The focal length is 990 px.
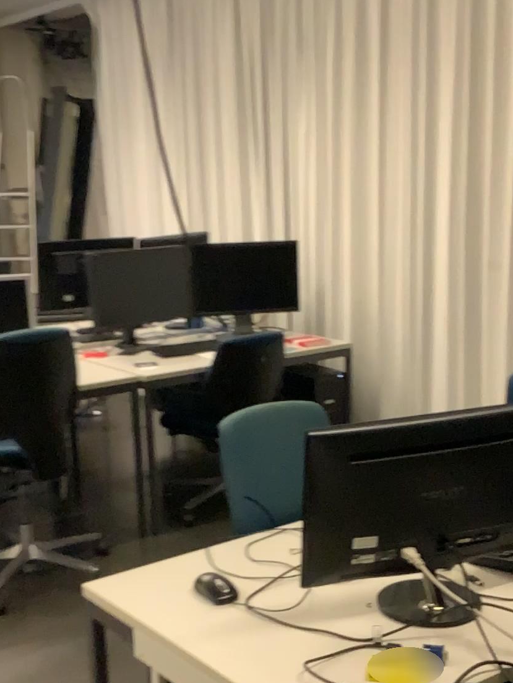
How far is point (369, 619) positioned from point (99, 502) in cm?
274

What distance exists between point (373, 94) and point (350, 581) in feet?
11.0

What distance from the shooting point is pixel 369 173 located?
491 cm

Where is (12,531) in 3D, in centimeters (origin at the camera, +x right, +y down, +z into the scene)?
(-109, 84, 439)

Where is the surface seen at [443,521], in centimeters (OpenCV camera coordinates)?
(35, 34, 182)

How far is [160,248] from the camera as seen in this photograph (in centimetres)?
506

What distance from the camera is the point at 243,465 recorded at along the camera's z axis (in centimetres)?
260

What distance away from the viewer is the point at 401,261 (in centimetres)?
482

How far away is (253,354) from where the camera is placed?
4.60m

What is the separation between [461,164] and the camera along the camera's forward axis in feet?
14.8

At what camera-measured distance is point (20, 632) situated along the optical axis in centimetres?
343

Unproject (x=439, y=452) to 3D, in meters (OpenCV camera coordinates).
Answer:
(0.33, 0.20, 1.78)

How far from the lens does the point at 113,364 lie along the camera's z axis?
4.39 metres

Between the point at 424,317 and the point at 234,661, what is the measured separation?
3321mm

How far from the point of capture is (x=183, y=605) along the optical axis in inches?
74.6
